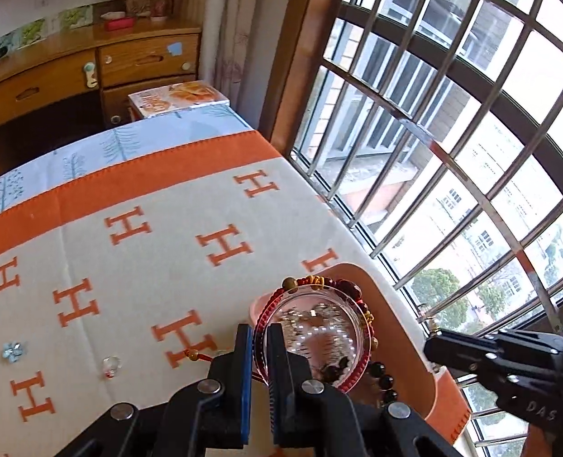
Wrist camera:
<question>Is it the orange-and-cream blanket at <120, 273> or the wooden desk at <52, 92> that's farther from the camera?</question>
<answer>the wooden desk</answer>
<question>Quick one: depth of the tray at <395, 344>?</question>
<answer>247mm</answer>
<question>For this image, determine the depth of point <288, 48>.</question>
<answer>684mm</answer>
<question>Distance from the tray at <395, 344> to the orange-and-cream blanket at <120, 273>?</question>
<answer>291mm</answer>
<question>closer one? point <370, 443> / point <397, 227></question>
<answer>point <370, 443></answer>
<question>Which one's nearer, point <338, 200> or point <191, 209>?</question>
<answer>point <191, 209></answer>
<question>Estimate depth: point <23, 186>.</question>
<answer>279mm</answer>
